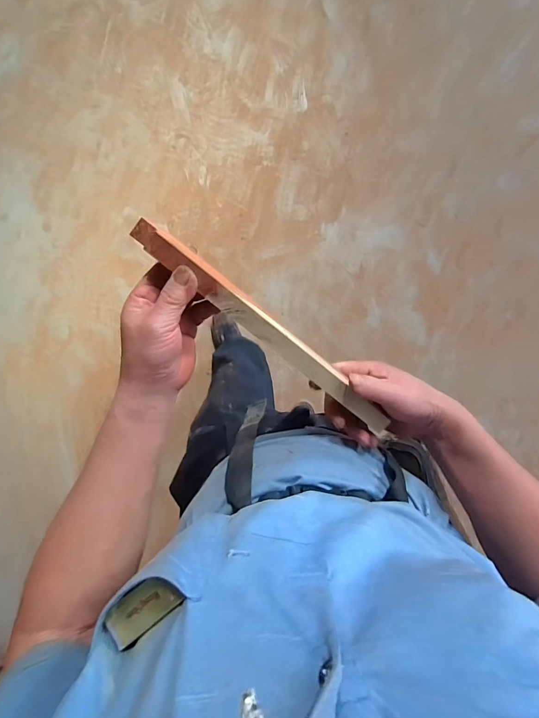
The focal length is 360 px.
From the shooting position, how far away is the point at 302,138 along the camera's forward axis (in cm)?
122.8

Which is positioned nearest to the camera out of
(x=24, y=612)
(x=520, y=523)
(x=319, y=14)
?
(x=24, y=612)

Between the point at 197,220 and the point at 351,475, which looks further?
the point at 197,220

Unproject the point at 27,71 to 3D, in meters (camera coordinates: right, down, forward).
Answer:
(-0.908, -1.081, 1.185)

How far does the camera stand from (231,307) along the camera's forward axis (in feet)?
1.080

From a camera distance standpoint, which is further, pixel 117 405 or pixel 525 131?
pixel 525 131

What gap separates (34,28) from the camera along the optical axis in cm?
115.8

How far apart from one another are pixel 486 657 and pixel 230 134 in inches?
57.09

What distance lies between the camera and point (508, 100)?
1196 millimetres

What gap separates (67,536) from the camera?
1.023 feet

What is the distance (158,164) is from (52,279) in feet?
1.906

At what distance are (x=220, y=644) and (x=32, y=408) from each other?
4.650ft

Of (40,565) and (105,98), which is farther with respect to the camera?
(105,98)

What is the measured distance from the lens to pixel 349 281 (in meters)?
1.291

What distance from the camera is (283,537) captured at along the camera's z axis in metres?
0.278

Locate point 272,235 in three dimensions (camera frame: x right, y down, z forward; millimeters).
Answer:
(7, -464, 1271)

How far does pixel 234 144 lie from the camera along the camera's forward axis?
1.236 m

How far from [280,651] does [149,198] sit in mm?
1349

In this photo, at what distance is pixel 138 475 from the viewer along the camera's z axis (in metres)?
0.334

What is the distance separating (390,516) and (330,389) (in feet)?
0.393

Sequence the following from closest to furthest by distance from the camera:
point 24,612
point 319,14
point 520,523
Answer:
1. point 24,612
2. point 520,523
3. point 319,14

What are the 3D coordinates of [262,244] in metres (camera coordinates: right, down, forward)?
(-0.027, -0.427, 1.266)

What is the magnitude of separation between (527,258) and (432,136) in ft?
1.847
